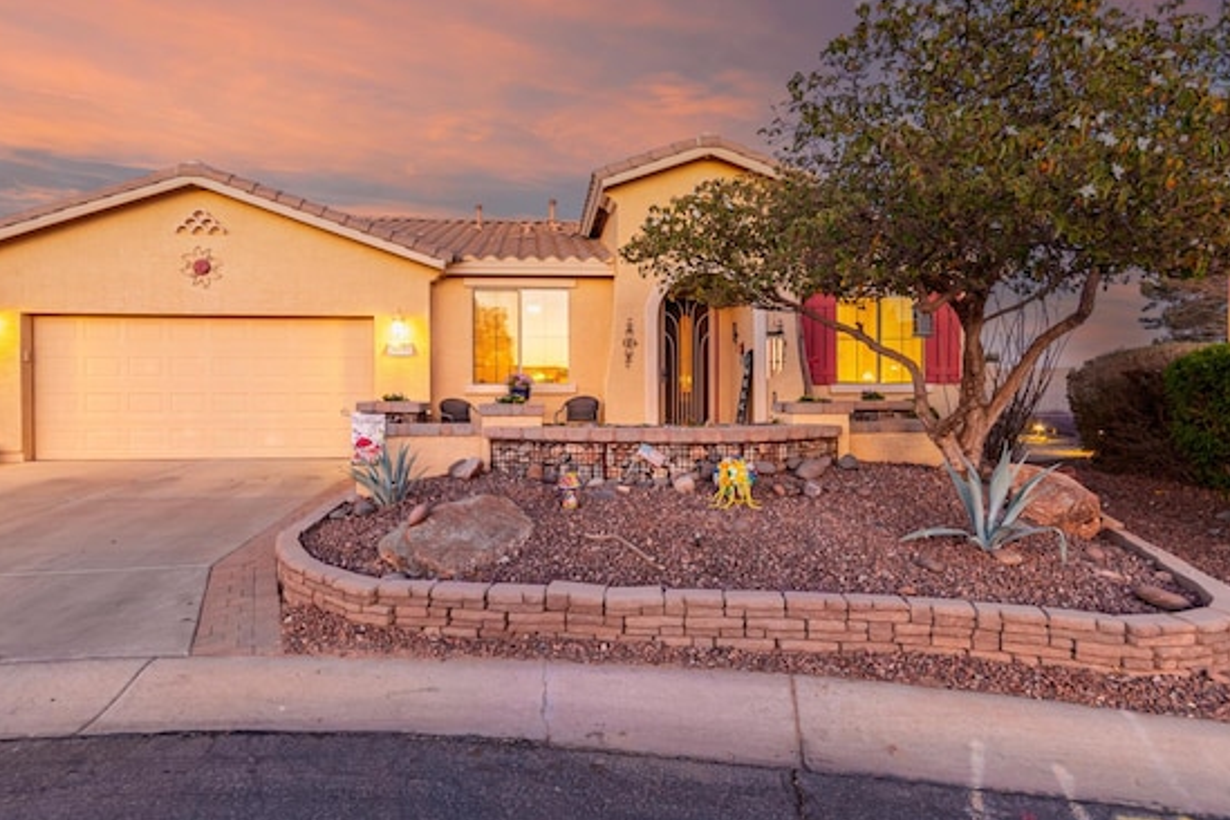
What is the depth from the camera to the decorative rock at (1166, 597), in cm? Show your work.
Edges: (1132, 587), (1192, 608)
True size across the line of sight ≈ 38.1 cm
Size in the image = √((1192 − 1132)² + (608 − 587)²) = 64 px
Focal length ≈ 710 px
Depth = focal length × true size ÷ size in the image = 710 × 38.1 ÷ 64 = 422.7 cm
